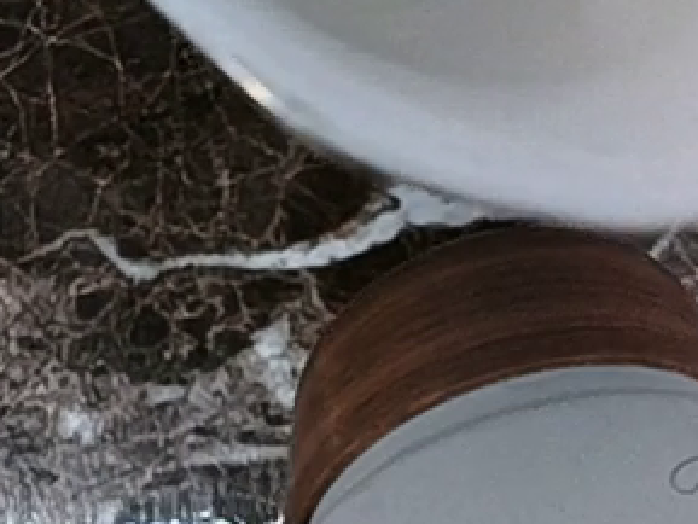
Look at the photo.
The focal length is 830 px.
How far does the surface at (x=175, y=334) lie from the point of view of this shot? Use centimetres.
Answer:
approx. 15.8 cm
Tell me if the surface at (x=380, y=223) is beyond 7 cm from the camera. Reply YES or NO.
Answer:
YES
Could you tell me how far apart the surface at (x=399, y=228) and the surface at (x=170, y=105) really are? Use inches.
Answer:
approx. 1.9 in
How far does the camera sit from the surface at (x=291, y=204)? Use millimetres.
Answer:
approx. 154 mm
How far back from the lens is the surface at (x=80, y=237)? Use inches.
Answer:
approx. 5.9 in
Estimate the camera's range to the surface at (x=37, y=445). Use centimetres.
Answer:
approx. 16.0 cm
